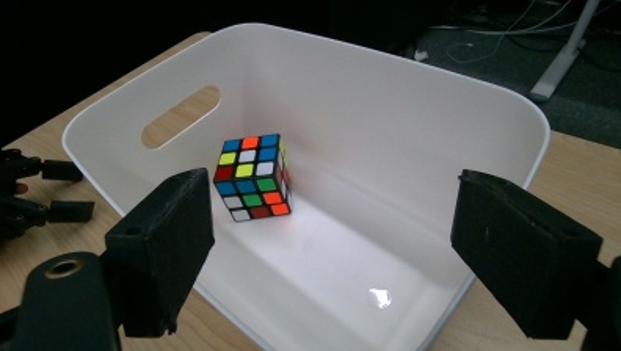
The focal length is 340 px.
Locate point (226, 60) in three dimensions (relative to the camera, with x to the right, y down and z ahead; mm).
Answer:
(-77, -105, 310)

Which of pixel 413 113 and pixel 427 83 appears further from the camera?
pixel 413 113

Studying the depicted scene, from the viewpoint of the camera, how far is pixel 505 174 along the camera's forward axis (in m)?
0.217

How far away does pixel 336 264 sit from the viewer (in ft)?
0.962

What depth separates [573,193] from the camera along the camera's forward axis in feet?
1.025

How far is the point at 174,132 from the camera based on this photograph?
45.1cm

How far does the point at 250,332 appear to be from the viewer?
122mm

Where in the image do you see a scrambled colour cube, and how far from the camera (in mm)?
(253, 177), 290 mm

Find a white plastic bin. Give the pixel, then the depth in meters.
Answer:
[381, 57], 0.239 meters

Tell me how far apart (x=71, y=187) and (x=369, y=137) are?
36.4 cm

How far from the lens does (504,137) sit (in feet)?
0.683

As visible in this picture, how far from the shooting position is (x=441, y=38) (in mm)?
1729

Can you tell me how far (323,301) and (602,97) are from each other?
1.553 m

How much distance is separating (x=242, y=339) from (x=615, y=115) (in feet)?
5.057

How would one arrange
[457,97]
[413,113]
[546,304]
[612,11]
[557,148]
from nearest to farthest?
[546,304]
[457,97]
[413,113]
[557,148]
[612,11]

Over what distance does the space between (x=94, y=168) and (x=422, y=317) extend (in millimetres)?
259

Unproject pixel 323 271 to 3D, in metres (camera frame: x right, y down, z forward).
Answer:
(0.011, 0.082, 0.290)

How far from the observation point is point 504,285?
3.09 inches

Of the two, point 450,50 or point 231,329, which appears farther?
point 450,50
